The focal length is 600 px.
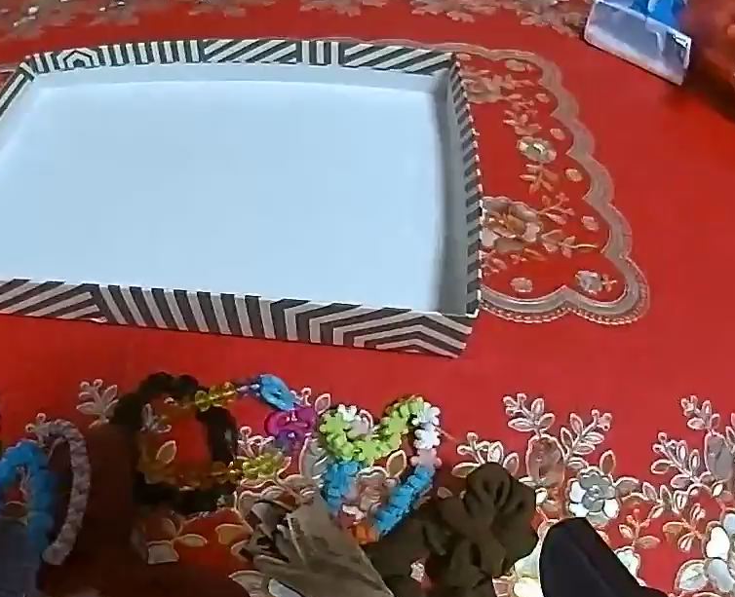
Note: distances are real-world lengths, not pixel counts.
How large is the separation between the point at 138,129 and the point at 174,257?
0.415ft

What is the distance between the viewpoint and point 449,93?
0.392 metres

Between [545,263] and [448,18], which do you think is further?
[448,18]

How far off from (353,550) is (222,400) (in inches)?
3.64

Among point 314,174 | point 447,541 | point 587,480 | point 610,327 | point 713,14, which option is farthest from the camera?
point 713,14

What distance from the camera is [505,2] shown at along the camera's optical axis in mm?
536

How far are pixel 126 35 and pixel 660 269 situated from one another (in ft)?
1.527

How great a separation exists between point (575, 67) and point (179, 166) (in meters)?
0.338

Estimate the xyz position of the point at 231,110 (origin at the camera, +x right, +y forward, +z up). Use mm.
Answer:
(-90, 392, 131)

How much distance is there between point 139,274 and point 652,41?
0.468 m

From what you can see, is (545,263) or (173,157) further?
(173,157)

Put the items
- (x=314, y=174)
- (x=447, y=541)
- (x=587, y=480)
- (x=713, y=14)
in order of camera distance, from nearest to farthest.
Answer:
(x=447, y=541) → (x=587, y=480) → (x=314, y=174) → (x=713, y=14)

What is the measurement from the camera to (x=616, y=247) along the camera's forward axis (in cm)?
34.5

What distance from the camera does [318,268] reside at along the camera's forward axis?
1.035 feet

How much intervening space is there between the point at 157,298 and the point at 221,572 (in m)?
0.125

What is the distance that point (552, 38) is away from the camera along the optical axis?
1.633 ft

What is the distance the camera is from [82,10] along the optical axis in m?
0.511

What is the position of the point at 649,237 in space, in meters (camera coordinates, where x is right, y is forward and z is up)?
(0.181, 0.354, 0.041)

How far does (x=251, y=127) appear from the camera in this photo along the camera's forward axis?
1.256 feet

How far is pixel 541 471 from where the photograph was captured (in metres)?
0.259

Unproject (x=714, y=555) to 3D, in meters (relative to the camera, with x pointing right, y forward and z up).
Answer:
(0.172, 0.236, -0.117)

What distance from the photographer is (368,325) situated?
268mm

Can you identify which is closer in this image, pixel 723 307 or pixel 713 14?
pixel 723 307
